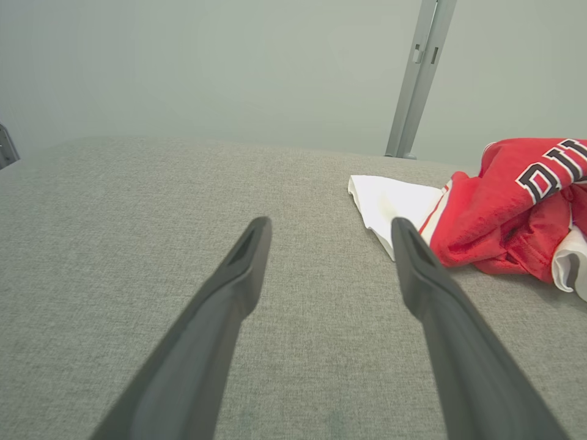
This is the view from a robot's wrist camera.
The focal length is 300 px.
What's the distance to the surface at (341, 191) from the camera position? Reply in plain English.
Answer:
The z-distance from the camera to the surface at (341, 191) is 33.1 cm.
What's the distance to the surface at (477, 30) from the camera position? Reply in plain English.
Answer:
The z-distance from the camera to the surface at (477, 30) is 59.6 cm.
What's the distance to the surface at (533, 62) from the camera position? Reply in plain English.
Answer:
The z-distance from the camera to the surface at (533, 62) is 62.2 cm.
What's the distance to the surface at (477, 82) from the camera position? Reply in plain English.
Answer:
The z-distance from the camera to the surface at (477, 82) is 65.8 cm.
What's the distance to the surface at (87, 30) from the camera position? Reply in plain English.
Answer:
The z-distance from the camera to the surface at (87, 30) is 63.3 cm.
What's the distance to the surface at (406, 399) from the camera position? Reply in plain English.
Answer:
The z-distance from the camera to the surface at (406, 399) is 16.8 cm.
Along the viewing direction, how far away is the surface at (279, 363)? Reply in plain English.
Answer:
The photo places the surface at (279, 363) at a depth of 18.2 cm.
